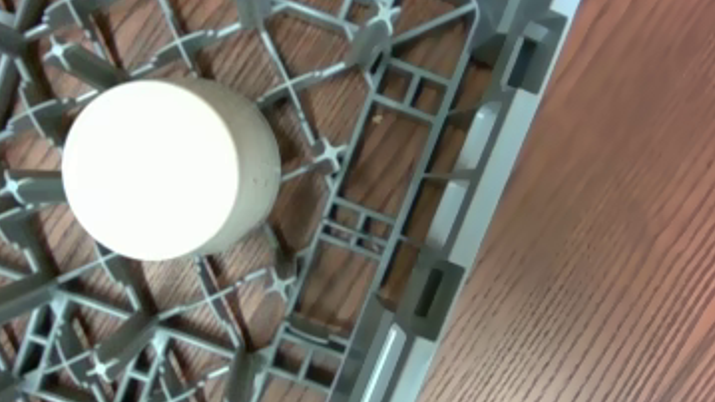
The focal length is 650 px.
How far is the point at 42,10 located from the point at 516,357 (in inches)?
11.77

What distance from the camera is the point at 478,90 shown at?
0.332 meters

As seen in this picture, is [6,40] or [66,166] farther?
[6,40]

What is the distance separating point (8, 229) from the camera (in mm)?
308

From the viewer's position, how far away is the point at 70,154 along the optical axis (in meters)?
0.199

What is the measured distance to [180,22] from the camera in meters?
0.321

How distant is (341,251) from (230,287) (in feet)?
0.195

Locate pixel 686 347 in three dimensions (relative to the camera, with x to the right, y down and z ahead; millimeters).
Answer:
(175, 79, 357)

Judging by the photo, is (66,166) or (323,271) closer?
(66,166)

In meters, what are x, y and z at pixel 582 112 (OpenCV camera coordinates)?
(0.114, -0.044, 0.348)

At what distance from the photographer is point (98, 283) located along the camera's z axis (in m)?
0.316

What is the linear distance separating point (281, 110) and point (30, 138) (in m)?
0.126

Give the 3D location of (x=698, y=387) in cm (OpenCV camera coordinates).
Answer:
(18.3, 10.1, 35.9)

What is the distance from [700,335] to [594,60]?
0.514 feet

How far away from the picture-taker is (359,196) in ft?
1.082

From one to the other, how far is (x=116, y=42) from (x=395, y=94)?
0.461 ft

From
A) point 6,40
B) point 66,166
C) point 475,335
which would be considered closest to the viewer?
point 66,166

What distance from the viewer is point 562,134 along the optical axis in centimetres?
34.7

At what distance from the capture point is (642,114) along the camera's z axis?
0.352m

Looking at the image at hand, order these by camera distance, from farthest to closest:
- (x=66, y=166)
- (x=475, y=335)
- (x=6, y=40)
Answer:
(x=475, y=335)
(x=6, y=40)
(x=66, y=166)

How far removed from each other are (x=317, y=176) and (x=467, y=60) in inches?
3.62

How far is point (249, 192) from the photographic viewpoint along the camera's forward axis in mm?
227

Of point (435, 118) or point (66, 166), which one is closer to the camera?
point (66, 166)
